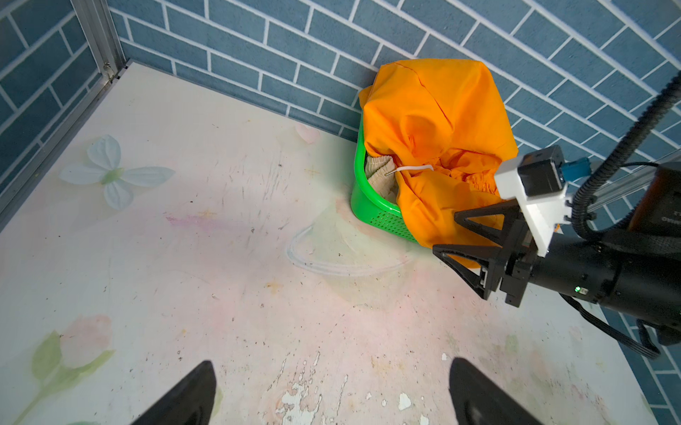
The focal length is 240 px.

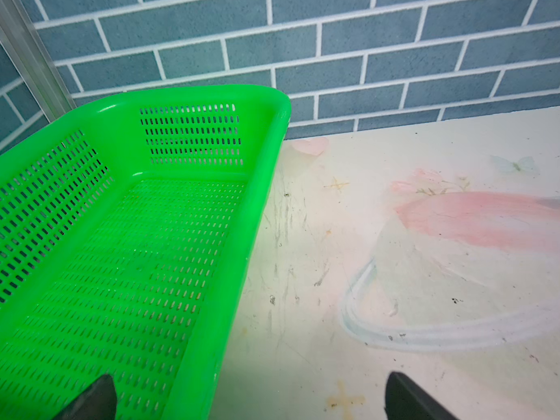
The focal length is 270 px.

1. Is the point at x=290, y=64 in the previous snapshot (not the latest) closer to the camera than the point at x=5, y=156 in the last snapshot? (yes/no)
no
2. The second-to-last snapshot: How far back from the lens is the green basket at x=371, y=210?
about 15.5 inches
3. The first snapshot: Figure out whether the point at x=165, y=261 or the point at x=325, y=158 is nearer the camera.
the point at x=165, y=261
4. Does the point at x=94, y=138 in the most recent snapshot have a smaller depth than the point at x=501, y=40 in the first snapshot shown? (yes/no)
yes
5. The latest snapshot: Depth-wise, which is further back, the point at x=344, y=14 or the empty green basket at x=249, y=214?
the point at x=344, y=14
